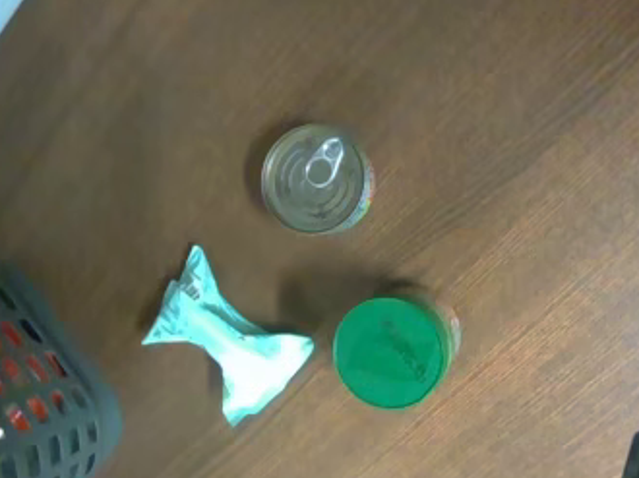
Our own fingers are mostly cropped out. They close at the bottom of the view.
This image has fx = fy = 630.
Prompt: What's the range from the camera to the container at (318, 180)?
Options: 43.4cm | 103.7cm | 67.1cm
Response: 43.4cm

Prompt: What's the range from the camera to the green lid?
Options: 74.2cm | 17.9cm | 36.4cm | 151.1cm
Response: 36.4cm

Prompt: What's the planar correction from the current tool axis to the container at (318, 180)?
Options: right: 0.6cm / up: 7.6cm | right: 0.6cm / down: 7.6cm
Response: right: 0.6cm / down: 7.6cm

